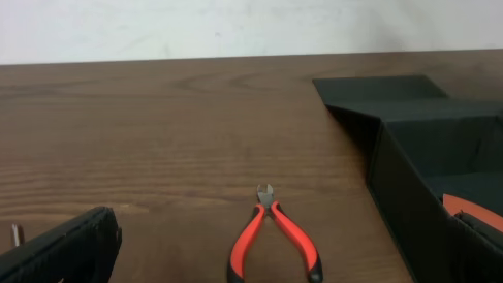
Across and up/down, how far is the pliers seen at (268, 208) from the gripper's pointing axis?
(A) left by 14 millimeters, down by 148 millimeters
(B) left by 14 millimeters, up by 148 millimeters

(A) left by 14 millimeters, down by 148 millimeters

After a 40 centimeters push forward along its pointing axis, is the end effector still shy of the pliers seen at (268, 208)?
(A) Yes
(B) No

(B) No

